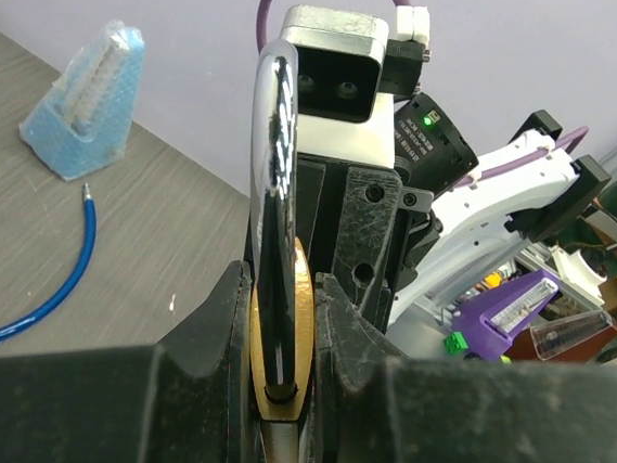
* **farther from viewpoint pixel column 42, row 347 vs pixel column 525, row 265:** Pixel column 525, row 265
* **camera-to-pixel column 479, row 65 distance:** 67.8cm
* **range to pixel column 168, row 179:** 74.7cm
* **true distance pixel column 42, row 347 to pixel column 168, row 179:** 34.0cm
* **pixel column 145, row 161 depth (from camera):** 74.5cm
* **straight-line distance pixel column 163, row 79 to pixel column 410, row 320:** 60.9cm
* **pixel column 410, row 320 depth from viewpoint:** 87.1cm
